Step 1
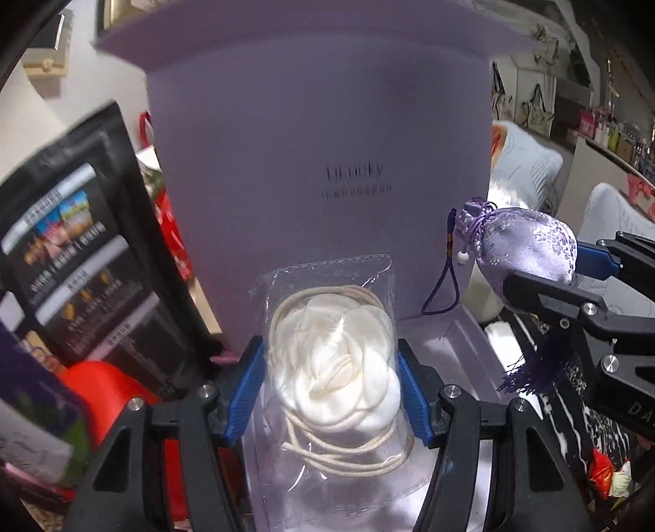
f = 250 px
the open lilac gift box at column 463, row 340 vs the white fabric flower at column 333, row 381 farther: the open lilac gift box
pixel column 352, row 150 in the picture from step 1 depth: 0.128 metres
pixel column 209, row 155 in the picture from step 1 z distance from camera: 0.114 metres
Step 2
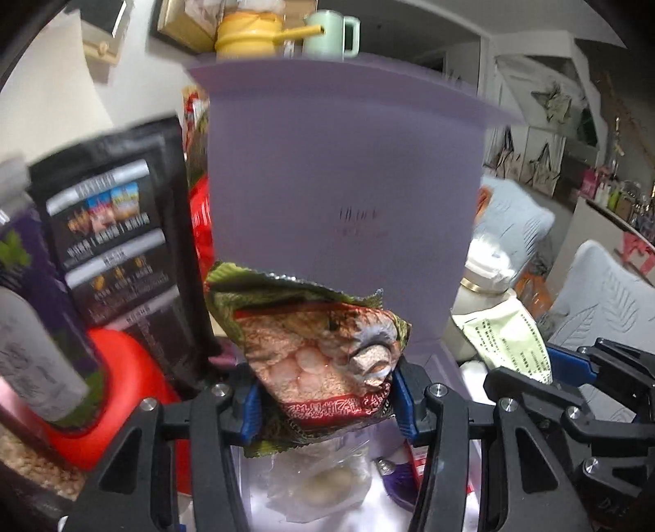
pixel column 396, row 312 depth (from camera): 0.234 metres
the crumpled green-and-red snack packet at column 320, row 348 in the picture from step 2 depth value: 0.083 metres
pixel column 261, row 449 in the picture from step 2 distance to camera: 0.087 metres
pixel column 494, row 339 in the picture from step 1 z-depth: 0.226 metres
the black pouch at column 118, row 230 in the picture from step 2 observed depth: 0.127 metres
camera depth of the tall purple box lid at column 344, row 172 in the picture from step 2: 0.168 metres
